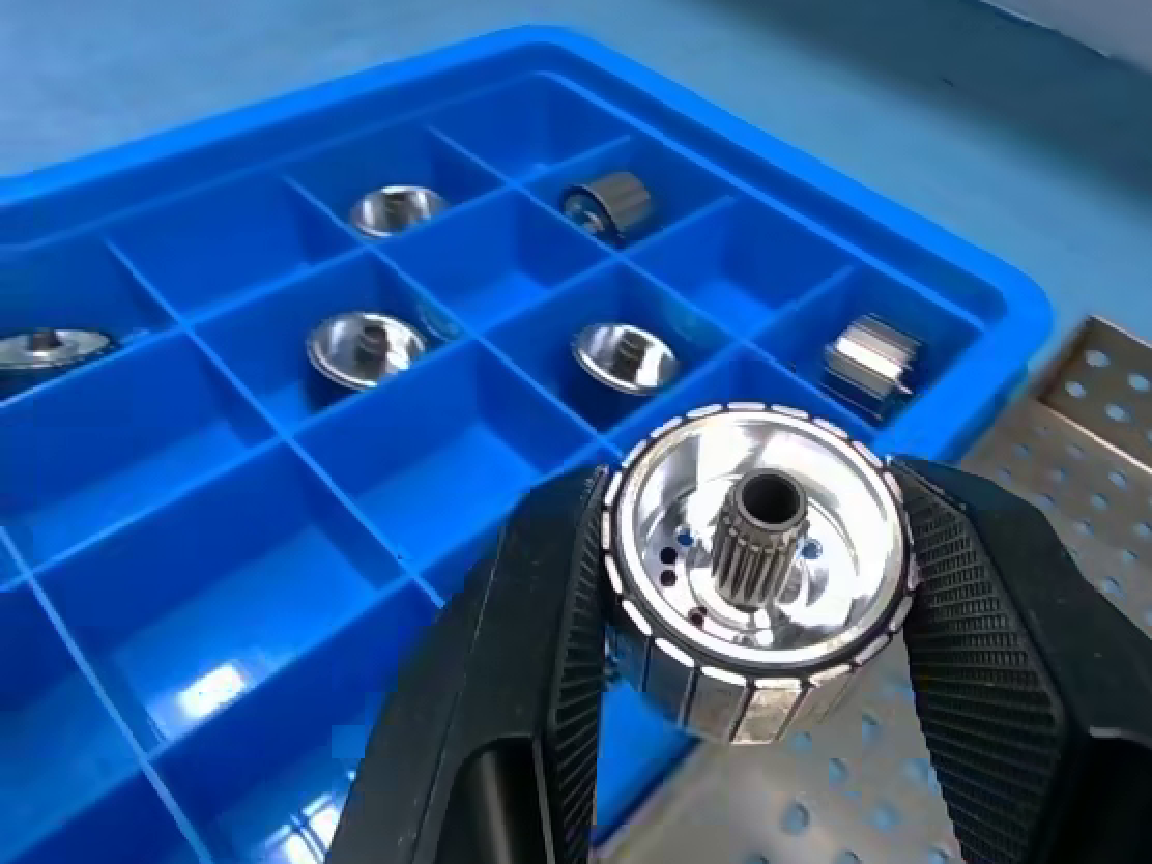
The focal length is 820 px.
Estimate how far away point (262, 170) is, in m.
0.26
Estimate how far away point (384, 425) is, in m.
0.22
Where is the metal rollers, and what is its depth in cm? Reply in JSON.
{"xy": [757, 568], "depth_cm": 8.1}
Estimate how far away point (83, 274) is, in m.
0.23
